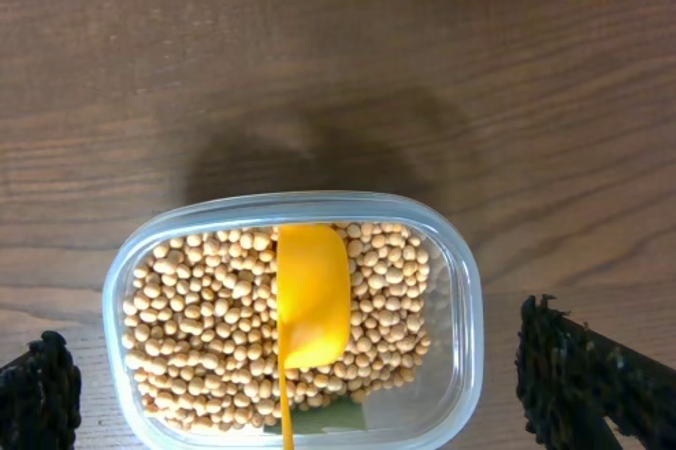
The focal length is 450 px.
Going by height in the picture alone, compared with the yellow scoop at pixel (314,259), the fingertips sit lower.
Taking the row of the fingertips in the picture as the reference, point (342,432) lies below it.
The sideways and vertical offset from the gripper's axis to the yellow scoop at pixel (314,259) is 1 cm right and 3 cm down.
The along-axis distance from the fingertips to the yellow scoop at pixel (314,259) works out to 10 cm.
